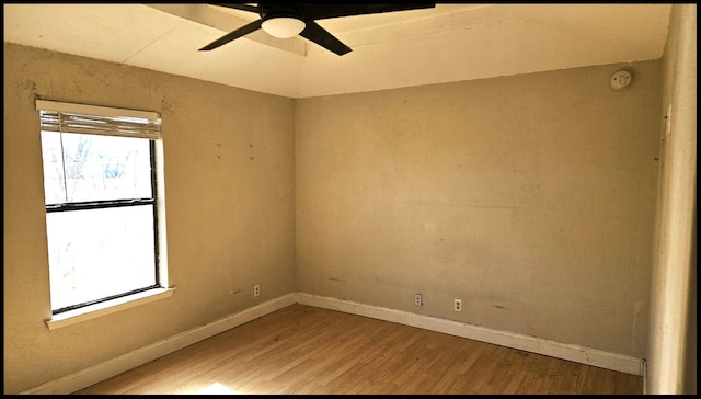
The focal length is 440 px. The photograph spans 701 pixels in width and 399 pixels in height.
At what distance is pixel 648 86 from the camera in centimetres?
310

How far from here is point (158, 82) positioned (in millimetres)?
3475

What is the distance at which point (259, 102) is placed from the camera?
4379 millimetres

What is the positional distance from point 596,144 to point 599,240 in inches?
28.9

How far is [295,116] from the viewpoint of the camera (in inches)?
190

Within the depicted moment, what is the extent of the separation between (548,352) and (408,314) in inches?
49.8

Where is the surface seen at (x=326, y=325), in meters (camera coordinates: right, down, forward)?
(-0.23, 1.23, 4.27)

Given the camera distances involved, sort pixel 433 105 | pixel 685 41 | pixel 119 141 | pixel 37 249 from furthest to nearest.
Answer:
pixel 433 105
pixel 119 141
pixel 37 249
pixel 685 41

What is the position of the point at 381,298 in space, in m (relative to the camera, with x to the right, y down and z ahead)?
(0.32, 1.00, 4.41)

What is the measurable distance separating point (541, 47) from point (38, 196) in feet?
11.5

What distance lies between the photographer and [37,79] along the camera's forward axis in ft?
9.23

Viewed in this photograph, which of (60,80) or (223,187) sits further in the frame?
(223,187)

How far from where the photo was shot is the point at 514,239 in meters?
3.66

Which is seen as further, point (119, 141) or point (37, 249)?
point (119, 141)

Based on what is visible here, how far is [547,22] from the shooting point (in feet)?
8.73

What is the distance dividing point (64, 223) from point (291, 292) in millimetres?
2483

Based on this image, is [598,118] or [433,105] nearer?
[598,118]

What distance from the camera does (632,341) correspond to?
10.6 ft

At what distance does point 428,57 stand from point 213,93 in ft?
6.30

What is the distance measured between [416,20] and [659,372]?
2417mm

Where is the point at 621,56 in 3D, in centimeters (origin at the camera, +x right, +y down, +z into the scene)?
(190, -100, 305)

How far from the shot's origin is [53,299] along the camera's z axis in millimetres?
3020

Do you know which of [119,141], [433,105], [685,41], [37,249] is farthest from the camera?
[433,105]
